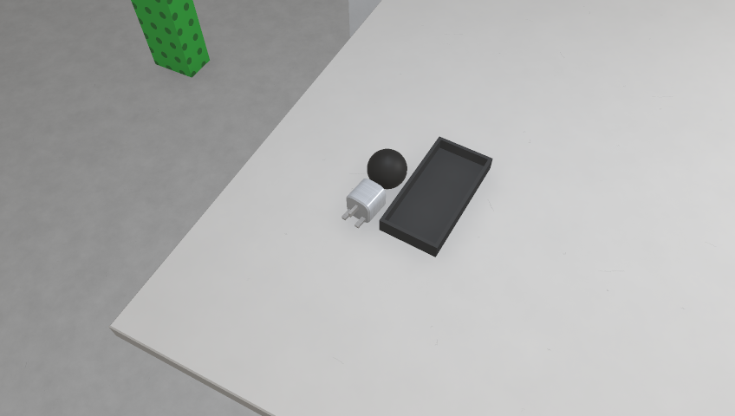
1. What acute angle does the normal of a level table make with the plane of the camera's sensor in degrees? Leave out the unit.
54
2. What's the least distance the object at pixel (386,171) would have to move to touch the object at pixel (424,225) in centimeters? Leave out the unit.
0.5
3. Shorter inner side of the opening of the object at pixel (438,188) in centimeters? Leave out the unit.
7.6
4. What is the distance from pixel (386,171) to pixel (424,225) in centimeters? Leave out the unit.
9.0
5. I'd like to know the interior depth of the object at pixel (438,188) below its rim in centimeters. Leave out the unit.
1.7
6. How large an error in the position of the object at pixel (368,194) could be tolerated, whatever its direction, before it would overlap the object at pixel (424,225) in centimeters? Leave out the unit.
1.0
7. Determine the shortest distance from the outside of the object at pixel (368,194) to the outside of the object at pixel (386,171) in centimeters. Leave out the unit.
0.9
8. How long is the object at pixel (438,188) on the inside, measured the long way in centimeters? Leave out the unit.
16.7
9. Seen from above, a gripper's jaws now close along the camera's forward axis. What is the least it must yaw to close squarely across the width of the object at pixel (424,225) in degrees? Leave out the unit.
59
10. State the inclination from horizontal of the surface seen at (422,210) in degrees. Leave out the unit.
0
